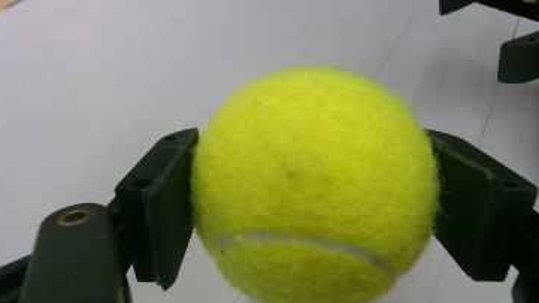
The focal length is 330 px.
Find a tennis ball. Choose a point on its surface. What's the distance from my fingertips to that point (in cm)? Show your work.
Where the fingertips would meet: at (300, 165), depth ≈ 10.8 cm
Tennis ball: at (315, 182), depth ≈ 5.8 cm
Forward = object depth - fingertip depth = 5.8 - 10.8 = -5.0 cm
Right of the fingertips ≈ 0.0 cm
Down from the fingertips ≈ 0.5 cm
Distance = √(forward² + right² + down²) = √((-5.0)² + 0.0² + 0.5²) = 5.0 cm
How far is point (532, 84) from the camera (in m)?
0.286
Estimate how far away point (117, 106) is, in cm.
22.9
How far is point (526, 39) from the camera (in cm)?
15.9
